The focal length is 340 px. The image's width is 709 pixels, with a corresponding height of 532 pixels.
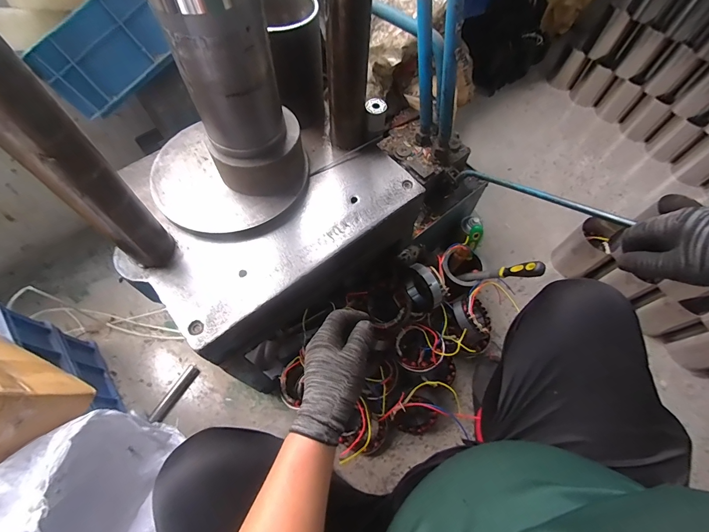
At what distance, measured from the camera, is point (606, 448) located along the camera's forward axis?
42.0cm

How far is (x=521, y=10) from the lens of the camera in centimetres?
128.1

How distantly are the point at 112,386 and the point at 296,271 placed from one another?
663 millimetres

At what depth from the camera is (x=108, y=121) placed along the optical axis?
90.5 centimetres

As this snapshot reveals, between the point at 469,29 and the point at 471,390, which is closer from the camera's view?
the point at 471,390

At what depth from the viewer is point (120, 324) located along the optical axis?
2.971ft

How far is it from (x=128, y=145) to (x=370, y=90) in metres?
0.692

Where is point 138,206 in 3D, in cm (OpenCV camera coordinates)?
(-29.2, -8.1, 46.1)

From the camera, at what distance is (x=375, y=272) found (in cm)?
84.7

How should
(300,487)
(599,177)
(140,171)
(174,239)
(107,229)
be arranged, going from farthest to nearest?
1. (599,177)
2. (140,171)
3. (174,239)
4. (107,229)
5. (300,487)

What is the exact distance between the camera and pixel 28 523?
0.401 metres

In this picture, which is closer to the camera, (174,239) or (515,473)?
(515,473)

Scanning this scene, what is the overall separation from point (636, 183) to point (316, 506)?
1.460m

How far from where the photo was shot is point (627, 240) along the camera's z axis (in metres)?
0.425

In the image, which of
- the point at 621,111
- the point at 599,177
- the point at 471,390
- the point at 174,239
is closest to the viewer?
the point at 174,239

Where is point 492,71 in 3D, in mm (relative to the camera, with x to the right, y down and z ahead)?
(555, -784, 1373)

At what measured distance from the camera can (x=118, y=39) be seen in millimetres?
562

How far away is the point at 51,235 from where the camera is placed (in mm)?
978

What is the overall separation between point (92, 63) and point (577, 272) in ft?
4.043

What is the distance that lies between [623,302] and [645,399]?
12.4 centimetres

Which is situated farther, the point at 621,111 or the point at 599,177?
the point at 621,111

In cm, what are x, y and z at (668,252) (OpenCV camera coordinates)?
(35.1, -1.5, 38.1)

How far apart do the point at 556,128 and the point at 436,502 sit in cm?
144.6
